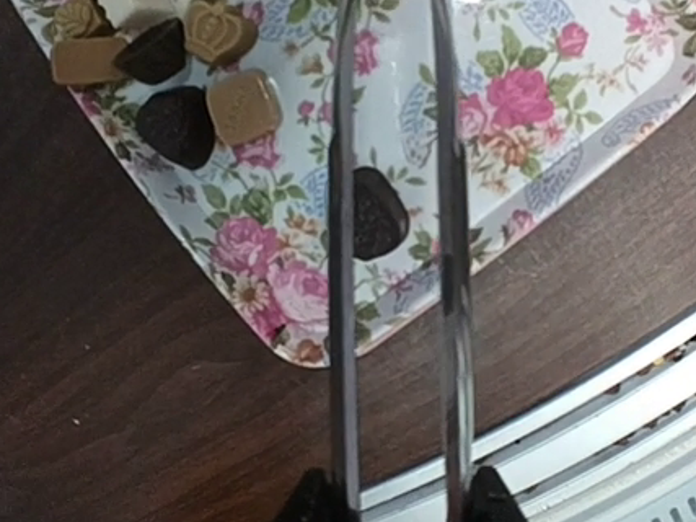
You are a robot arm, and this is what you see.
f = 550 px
### Is the flowered tray at (x=581, y=30) left or right of the gripper, and by how much? (Unit: cm)
6.9 cm right

### Quick one: gripper-relative move to the chocolate at (x=175, y=126), all three components? (Unit: cm)
8.5 cm left, 3.4 cm up and 12.7 cm forward

### To have my jaws aim straight at the flowered tray at (x=581, y=30), which way in my camera view: up or down?
up

### How far past the fingertips, in the pointing direction, is the flowered tray at (x=581, y=30)? (Unit: cm)
about 14.2 cm

